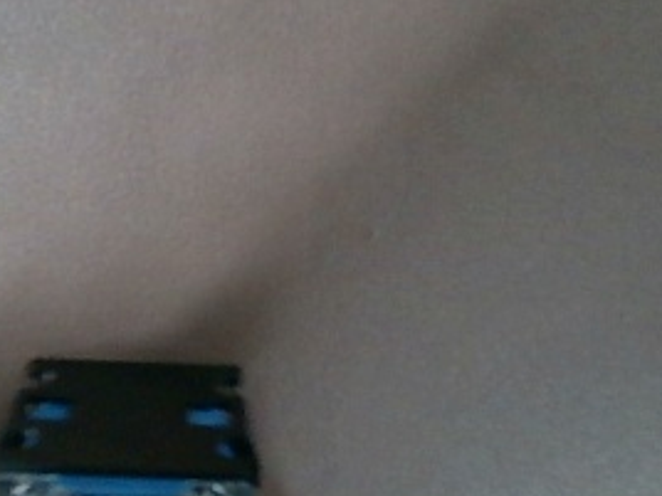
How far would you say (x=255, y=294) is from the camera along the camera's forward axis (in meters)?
0.139

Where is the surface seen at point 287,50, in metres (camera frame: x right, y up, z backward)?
(-0.006, 0.026, -0.126)

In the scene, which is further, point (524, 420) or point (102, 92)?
point (524, 420)

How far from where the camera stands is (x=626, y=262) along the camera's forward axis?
0.473ft

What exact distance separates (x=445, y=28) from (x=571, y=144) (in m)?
0.025

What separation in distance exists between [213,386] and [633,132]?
68 millimetres

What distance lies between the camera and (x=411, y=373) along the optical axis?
148mm

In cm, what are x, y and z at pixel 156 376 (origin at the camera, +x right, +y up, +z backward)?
(-2.6, -1.9, -13.9)

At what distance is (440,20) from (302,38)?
1.8cm

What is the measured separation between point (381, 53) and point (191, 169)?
0.097 ft

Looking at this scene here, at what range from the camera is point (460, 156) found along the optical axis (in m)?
0.135

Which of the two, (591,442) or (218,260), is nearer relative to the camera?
(218,260)

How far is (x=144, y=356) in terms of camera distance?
0.463 ft

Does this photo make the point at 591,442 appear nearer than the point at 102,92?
No

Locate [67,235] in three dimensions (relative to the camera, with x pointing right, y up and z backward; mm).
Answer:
(-37, 2, -132)

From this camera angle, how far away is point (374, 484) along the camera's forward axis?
0.155 meters

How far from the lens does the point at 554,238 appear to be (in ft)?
0.463

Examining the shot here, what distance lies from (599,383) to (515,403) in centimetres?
1.3

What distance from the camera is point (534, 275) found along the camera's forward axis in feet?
0.470

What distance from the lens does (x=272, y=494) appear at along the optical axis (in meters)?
0.154
